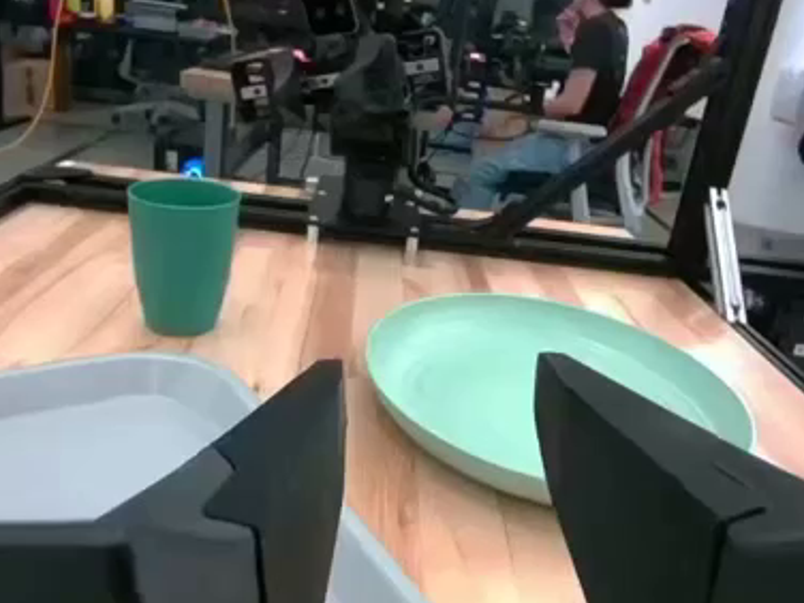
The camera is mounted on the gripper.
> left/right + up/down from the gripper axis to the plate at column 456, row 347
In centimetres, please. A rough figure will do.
right 5 cm, then down 18 cm
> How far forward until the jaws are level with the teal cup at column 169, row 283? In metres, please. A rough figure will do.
0.35 m
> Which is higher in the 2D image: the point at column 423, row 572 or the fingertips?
the fingertips
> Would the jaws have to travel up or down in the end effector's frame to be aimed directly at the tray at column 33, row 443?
down
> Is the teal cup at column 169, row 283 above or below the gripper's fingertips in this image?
above
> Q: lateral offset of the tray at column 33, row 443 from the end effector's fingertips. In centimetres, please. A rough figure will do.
left 19 cm
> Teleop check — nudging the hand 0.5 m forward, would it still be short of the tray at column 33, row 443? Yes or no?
no
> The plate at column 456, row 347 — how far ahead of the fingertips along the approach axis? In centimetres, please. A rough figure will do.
38 cm
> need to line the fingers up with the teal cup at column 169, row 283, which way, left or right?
left
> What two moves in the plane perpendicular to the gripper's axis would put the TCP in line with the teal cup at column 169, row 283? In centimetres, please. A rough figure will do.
left 15 cm, then down 12 cm
